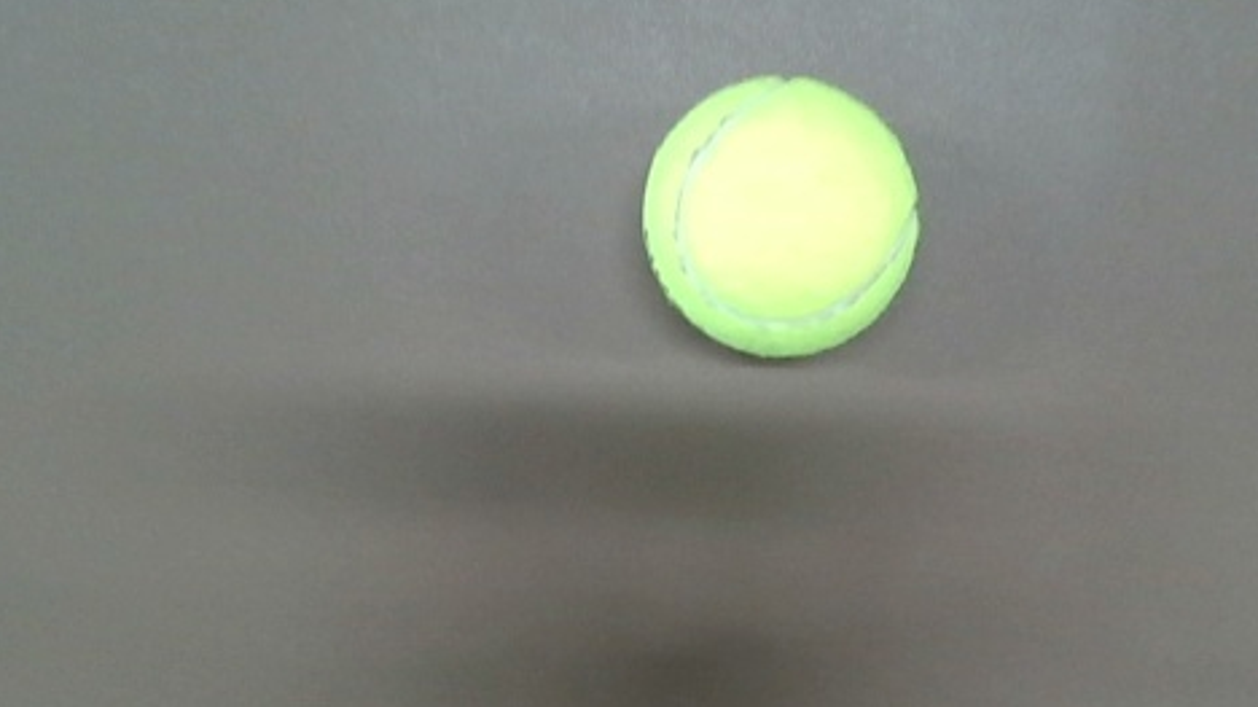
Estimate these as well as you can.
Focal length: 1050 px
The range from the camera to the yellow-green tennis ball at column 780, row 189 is 9.0 inches.
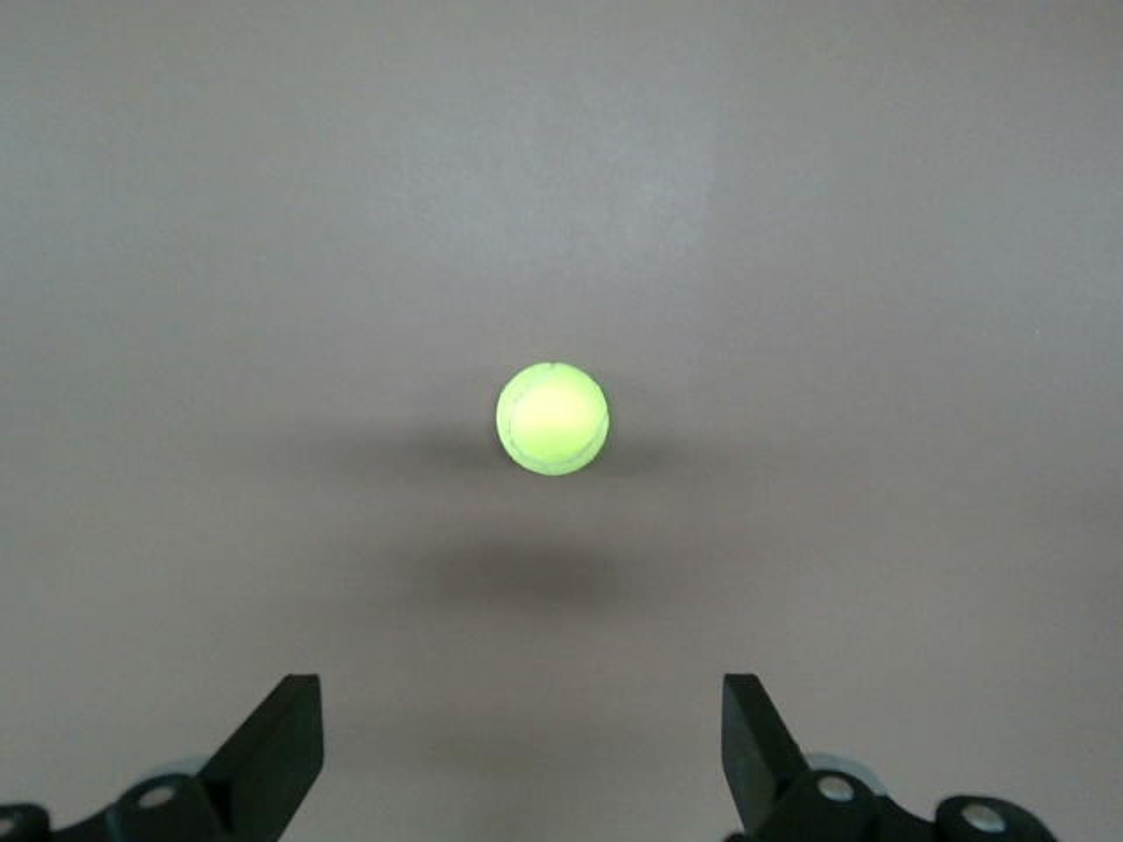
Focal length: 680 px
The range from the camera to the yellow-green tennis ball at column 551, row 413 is 15.0 inches.
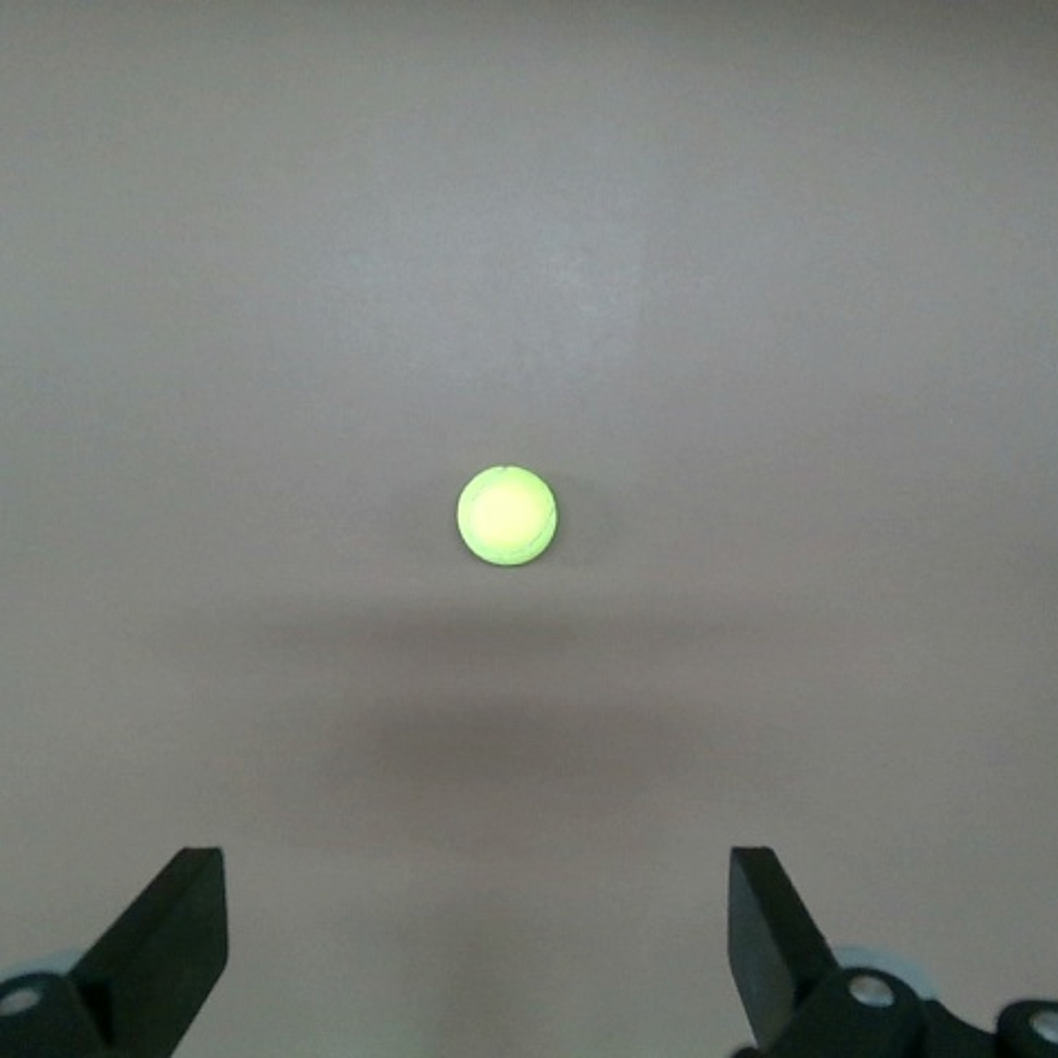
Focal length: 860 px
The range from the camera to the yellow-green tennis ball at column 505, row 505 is 21.8 inches.
